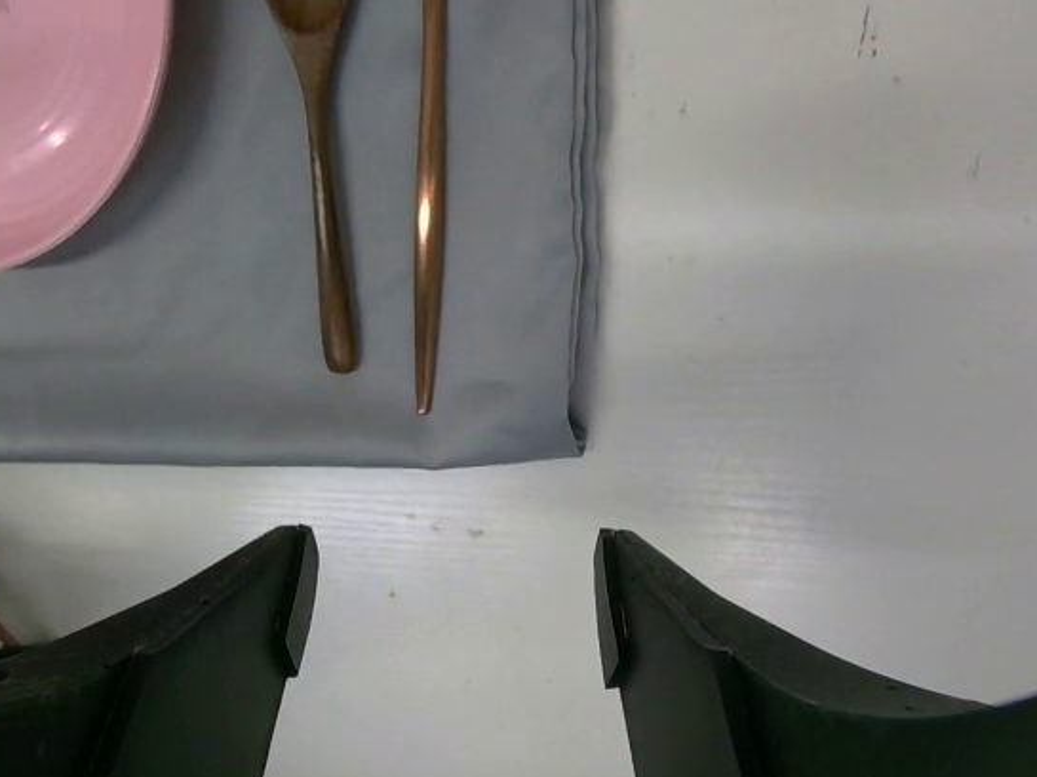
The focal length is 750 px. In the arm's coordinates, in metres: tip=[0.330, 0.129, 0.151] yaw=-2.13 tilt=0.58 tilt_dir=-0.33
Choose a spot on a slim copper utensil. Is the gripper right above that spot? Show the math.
Slim copper utensil: at (305, 37)
Where the gripper would land: (522, 393)
Error right in the picture: about -0.072 m
Error up in the picture: about 0.118 m
Picture right, in the arm's axes = (cos(yaw), sin(yaw)) = (cos(-2.13), sin(-2.13)) = (-0.531, -0.848)
Picture up, in the arm's axes = (-sin(yaw), cos(yaw)) = (0.848, -0.531)
Move = error right * picture right + error up * picture up = -0.072 * (-0.531, -0.848) + 0.118 * (0.848, -0.531) = (0.138, -0.002) m
New position = tip + move = (0.330, 0.129) + (0.138, -0.002) = (0.468, 0.127) m
Length of the move = sqrt(0.138^2 + (-0.002)^2) = 0.138 m
Lined up (within 0.02 m)? 0.138 >= 0.02, so no
